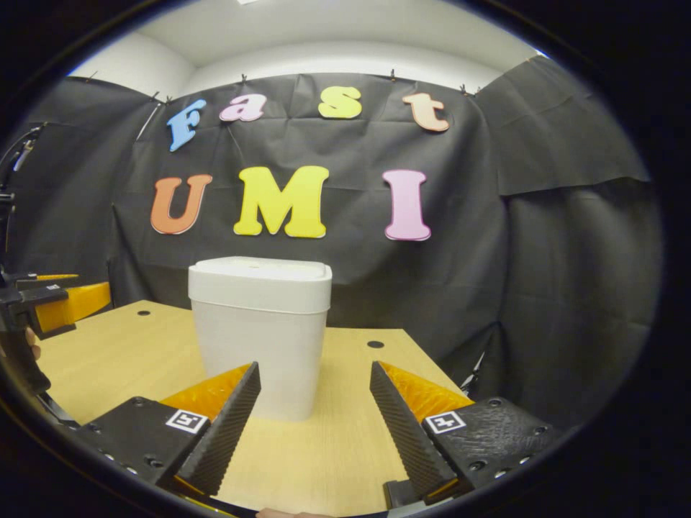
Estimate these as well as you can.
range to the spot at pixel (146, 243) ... 29.9 inches.
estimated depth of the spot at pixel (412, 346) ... 26.8 inches.
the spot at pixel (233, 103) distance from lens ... 31.4 inches.
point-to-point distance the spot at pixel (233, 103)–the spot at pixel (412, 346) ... 56.8 inches.
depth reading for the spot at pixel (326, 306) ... 11.3 inches.
